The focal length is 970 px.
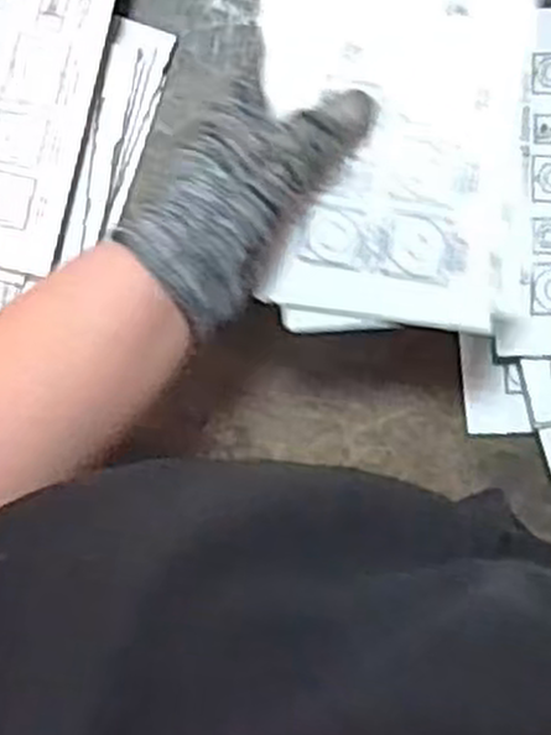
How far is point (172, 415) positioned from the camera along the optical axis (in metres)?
0.489

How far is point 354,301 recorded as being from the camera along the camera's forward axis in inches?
15.91

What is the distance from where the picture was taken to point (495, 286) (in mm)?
398

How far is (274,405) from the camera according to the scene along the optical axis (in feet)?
1.612

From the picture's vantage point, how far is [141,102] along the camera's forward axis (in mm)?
483

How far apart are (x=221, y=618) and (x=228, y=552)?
2.8cm

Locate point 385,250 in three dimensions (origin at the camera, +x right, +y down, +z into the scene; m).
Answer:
(0.044, -0.049, 0.398)

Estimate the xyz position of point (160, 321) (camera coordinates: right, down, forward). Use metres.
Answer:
(-0.043, -0.018, 0.356)

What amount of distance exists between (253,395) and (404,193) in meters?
0.143

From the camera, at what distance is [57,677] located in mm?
199

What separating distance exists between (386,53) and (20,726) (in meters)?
0.291

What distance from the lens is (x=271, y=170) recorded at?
14.24 inches

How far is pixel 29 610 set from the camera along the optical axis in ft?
0.716

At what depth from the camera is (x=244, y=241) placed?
365 millimetres

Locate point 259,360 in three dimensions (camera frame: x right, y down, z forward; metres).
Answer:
(-0.009, -0.005, 0.491)
